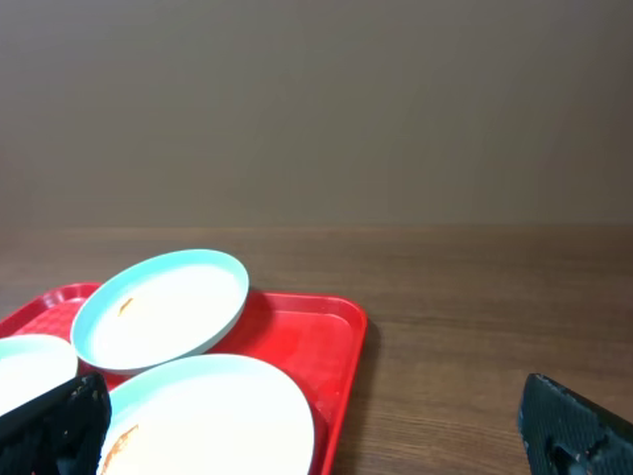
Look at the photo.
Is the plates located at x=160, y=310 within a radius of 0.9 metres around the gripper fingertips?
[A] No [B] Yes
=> [B] Yes
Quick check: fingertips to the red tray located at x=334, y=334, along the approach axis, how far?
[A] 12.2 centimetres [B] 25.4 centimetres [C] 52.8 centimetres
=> [B] 25.4 centimetres
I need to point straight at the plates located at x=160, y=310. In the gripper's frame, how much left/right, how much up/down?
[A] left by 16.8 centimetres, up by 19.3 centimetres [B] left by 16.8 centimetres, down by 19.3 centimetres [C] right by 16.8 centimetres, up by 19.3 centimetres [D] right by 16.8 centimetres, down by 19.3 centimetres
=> [B] left by 16.8 centimetres, down by 19.3 centimetres
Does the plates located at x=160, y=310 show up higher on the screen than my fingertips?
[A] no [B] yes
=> [B] yes
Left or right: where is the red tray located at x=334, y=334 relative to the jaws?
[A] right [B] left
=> [A] right
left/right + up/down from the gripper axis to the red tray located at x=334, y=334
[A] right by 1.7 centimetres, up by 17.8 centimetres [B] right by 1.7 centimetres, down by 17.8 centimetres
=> [B] right by 1.7 centimetres, down by 17.8 centimetres
